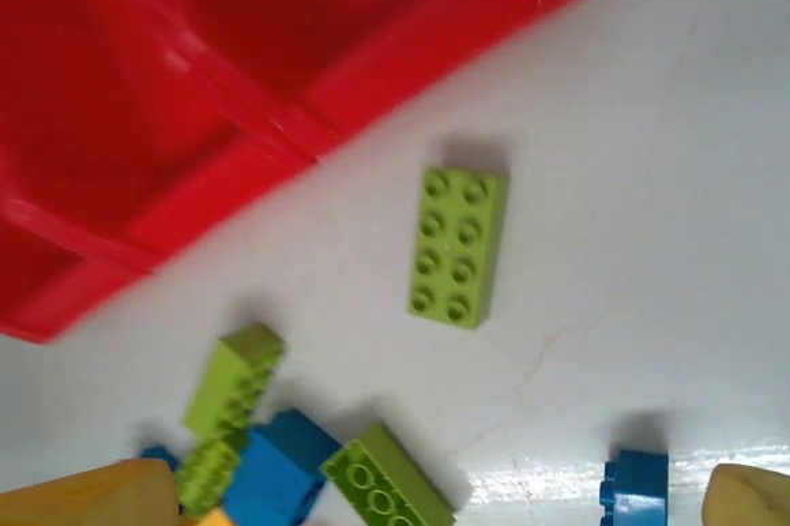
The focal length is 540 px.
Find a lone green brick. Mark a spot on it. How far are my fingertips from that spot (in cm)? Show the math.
Where the fingertips would meet: at (440, 488), depth ≈ 9.4 cm
Lone green brick: at (459, 247), depth ≈ 21.6 cm
Forward = object depth - fingertip depth = 21.6 - 9.4 = 12.2 cm
Right of the fingertips ≈ 0.9 cm
Down from the fingertips ≈ -5.4 cm
Total distance = sqrt(forward^2 + right^2 + down^2) = sqrt(12.2^2 + 0.9^2 + (-5.4)^2) = 13.4 cm
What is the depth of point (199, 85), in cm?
18.5
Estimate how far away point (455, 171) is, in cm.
21.0
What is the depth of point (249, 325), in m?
0.296
